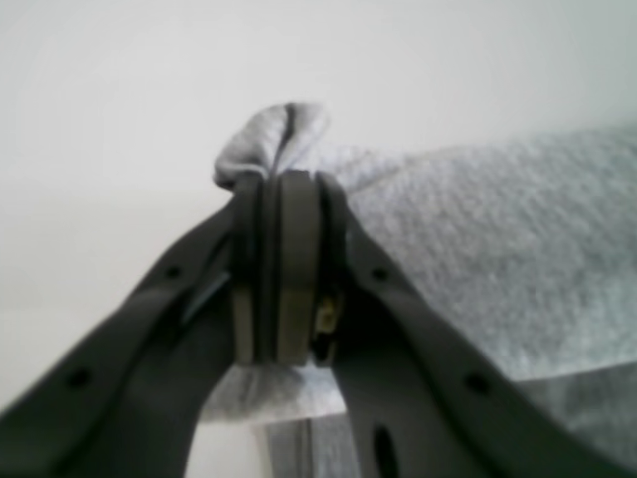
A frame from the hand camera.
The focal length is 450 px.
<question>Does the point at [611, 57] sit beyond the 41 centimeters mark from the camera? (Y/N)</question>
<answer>N</answer>
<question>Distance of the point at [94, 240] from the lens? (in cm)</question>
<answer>Approx. 23.1 centimeters</answer>
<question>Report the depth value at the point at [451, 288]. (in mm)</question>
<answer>Approx. 174 millimeters</answer>
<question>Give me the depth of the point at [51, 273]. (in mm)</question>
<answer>Approx. 234 millimeters</answer>
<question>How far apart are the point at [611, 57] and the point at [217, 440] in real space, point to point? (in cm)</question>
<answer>Approx. 23.7 centimeters</answer>
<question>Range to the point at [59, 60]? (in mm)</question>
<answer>Approx. 250 millimeters</answer>
